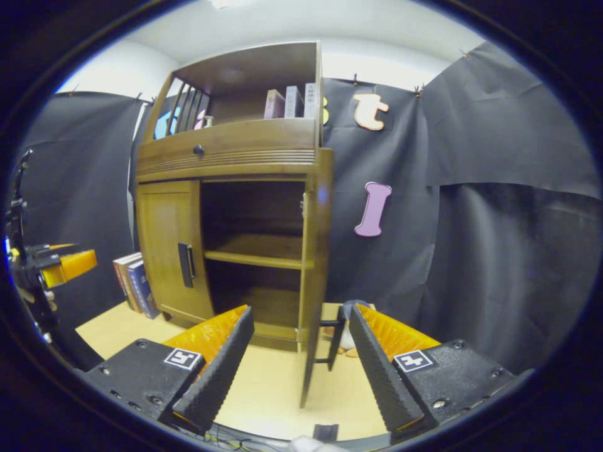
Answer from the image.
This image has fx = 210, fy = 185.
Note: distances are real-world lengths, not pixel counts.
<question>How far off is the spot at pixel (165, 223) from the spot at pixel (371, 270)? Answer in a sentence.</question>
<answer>The spot at pixel (371, 270) and the spot at pixel (165, 223) sit about 94.9 centimeters from each other.</answer>
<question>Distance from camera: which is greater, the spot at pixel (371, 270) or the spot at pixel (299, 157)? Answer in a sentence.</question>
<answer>Comparing the spot at pixel (371, 270) with the spot at pixel (299, 157), the object at greater depth is the spot at pixel (371, 270).</answer>
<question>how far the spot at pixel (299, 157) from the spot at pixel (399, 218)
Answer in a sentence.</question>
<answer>From the spot at pixel (299, 157) to the spot at pixel (399, 218) it is 73.2 centimeters.</answer>
